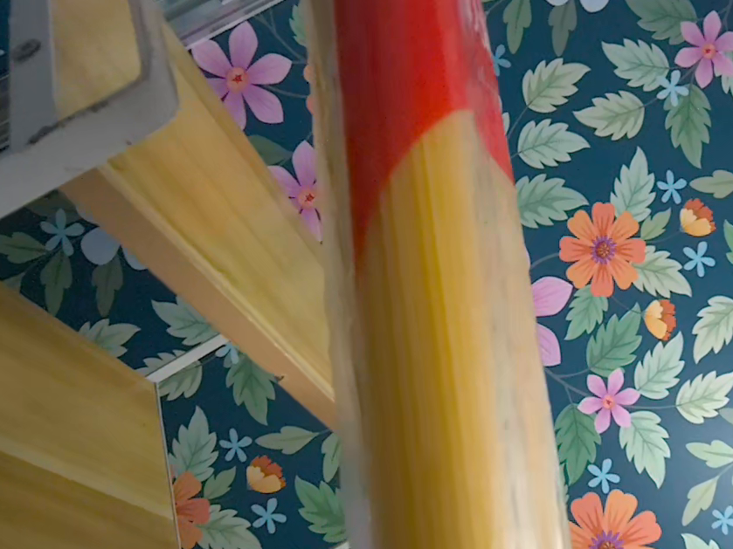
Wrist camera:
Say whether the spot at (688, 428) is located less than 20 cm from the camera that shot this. no
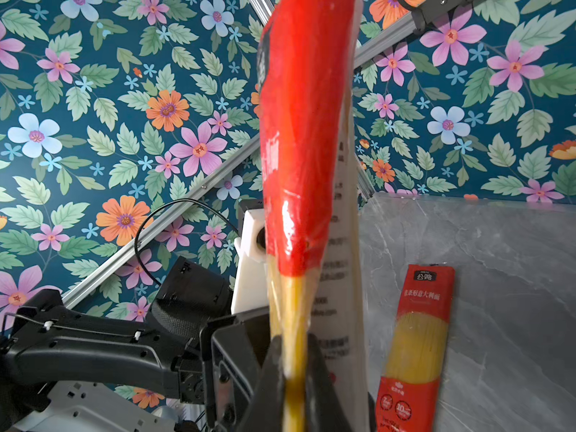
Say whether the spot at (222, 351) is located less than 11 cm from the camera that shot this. no
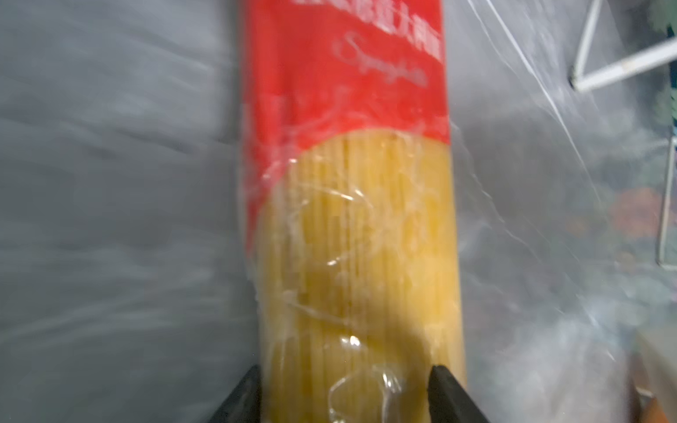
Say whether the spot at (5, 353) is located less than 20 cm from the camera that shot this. yes
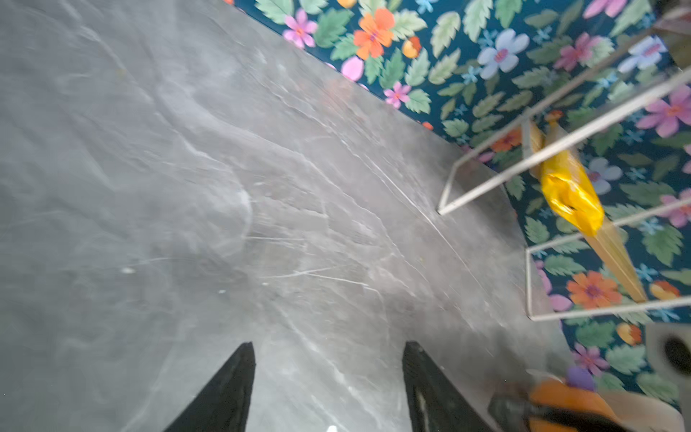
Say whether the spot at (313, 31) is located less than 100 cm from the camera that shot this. yes
